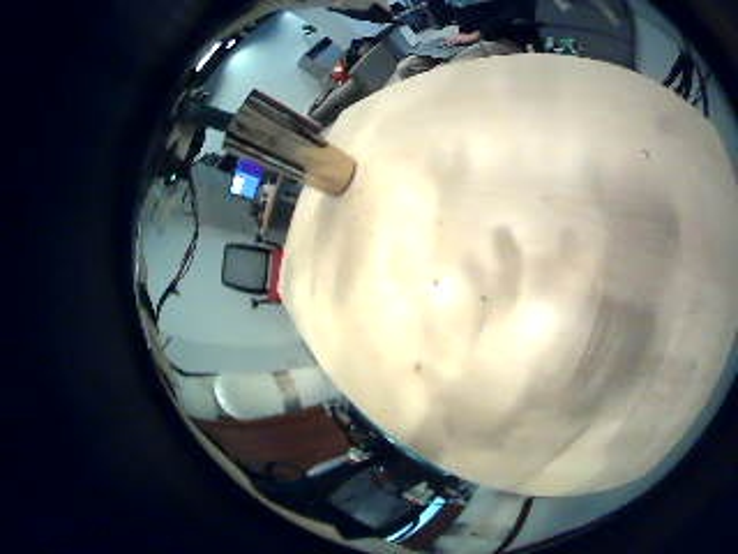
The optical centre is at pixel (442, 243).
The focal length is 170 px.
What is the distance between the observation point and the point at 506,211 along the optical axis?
181 mm

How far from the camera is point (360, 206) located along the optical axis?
298mm

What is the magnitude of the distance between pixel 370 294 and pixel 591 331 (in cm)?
28.0

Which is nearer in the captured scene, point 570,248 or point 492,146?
point 570,248

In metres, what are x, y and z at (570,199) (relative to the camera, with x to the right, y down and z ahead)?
(0.133, -0.046, 0.151)

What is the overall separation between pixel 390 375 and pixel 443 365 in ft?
0.29

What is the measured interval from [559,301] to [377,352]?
244 mm

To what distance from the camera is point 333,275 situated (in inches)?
11.74

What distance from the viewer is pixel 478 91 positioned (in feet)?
0.78

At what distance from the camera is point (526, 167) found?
7.03 inches

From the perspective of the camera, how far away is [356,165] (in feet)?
1.12

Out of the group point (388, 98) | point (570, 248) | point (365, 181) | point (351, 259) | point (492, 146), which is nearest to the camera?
point (570, 248)

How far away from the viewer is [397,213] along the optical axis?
0.824 feet

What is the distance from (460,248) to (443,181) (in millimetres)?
96

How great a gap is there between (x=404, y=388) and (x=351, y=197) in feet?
1.14

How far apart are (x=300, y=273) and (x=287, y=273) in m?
0.14

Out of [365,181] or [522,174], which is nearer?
[522,174]

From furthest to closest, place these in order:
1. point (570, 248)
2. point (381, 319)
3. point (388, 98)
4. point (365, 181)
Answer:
point (388, 98), point (365, 181), point (381, 319), point (570, 248)

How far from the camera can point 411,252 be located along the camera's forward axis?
225 millimetres

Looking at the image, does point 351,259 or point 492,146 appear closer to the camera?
point 492,146

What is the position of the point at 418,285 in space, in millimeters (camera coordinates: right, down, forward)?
(-30, 51, 210)

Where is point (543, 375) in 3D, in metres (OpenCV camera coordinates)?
(0.098, 0.128, 0.128)

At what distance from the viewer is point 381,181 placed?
0.29 m
